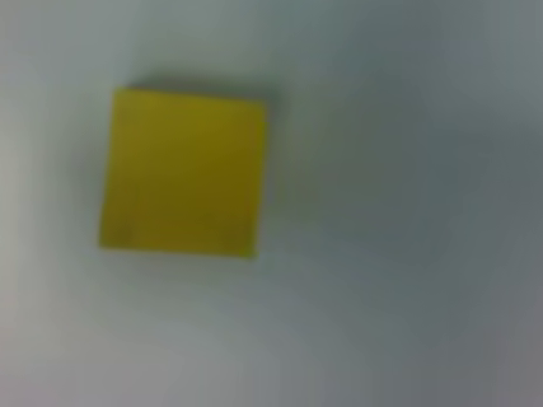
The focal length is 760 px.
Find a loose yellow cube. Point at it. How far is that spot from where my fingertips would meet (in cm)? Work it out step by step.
Where the fingertips would meet: pixel (266, 303), depth ≈ 12.0 cm
Loose yellow cube: pixel (185, 171), depth ≈ 18.6 cm
Ahead = object depth − fingertip depth = 18.6 − 12.0 = 6.6 cm
Right of the fingertips ≈ -1.7 cm
Down from the fingertips ≈ -1.5 cm
Distance = √(ahead² + right² + down²) = √(6.6² + (-1.7)² + (-1.5)²) = 7.0 cm
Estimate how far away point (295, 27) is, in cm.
23.3
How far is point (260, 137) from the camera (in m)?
0.190
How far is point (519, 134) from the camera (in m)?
0.240
